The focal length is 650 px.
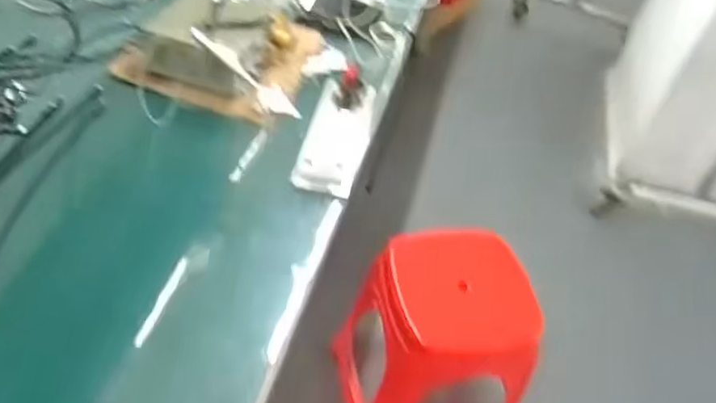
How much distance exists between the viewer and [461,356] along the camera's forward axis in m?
1.286

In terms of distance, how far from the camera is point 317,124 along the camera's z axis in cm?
99.5

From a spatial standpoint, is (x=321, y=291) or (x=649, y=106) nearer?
(x=321, y=291)

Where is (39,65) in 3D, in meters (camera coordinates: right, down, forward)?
(-0.547, -0.234, 1.072)

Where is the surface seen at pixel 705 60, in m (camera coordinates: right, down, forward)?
(0.915, -0.374, 1.761)

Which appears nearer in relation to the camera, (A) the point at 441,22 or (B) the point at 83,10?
(B) the point at 83,10

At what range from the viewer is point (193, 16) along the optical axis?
3.533ft

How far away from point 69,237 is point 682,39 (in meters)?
1.668

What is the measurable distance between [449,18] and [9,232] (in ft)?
6.464

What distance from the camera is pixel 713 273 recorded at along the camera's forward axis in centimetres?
216.4

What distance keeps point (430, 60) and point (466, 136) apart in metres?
0.406

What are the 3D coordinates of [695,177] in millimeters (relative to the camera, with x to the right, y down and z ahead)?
(938, -68, 1867)

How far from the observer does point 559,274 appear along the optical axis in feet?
8.548

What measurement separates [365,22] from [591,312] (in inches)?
68.03

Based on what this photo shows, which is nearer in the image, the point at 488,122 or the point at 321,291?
the point at 321,291

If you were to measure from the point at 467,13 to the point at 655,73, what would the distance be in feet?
2.607

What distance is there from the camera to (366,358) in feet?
5.023

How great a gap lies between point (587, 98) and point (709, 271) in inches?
28.43

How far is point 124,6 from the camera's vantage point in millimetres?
1208

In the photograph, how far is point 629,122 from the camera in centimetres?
205.3

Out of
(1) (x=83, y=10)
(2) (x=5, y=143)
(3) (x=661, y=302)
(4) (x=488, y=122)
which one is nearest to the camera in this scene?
(2) (x=5, y=143)

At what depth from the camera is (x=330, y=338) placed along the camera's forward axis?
61.67 inches

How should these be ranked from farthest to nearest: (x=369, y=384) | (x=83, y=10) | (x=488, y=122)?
(x=488, y=122) → (x=369, y=384) → (x=83, y=10)
